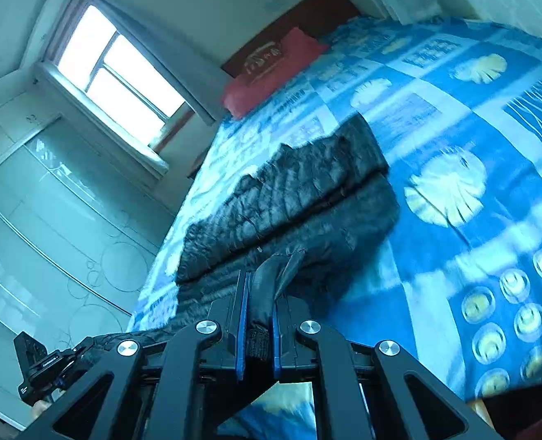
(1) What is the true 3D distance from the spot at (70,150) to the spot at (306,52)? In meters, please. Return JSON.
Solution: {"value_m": 2.45}
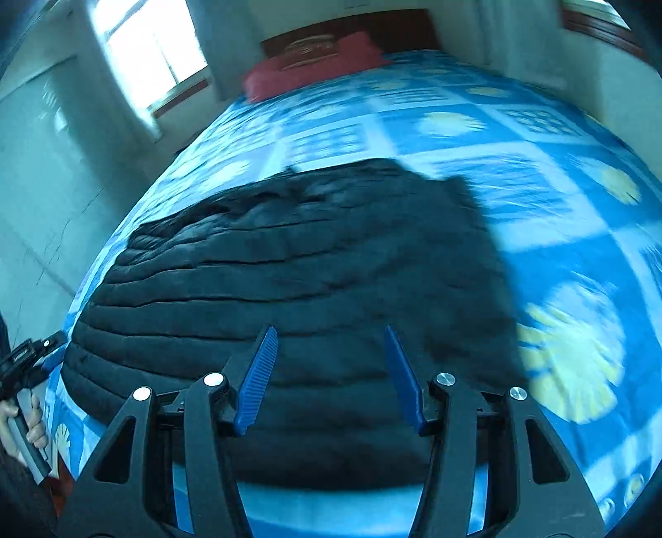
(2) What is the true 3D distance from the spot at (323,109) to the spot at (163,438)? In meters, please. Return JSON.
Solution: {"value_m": 0.77}
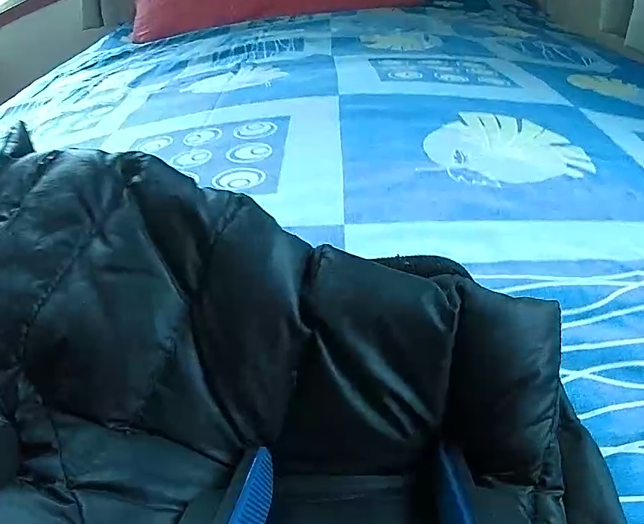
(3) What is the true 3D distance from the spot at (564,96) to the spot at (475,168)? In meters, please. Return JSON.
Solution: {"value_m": 0.25}
